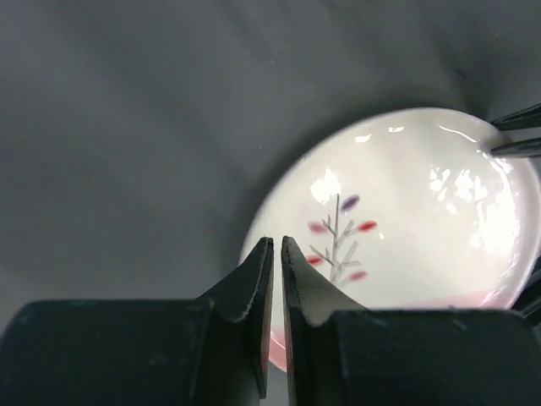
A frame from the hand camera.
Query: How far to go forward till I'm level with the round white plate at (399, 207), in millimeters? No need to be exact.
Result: approximately 49 millimetres
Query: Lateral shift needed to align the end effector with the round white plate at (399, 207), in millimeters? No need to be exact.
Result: right 76 millimetres
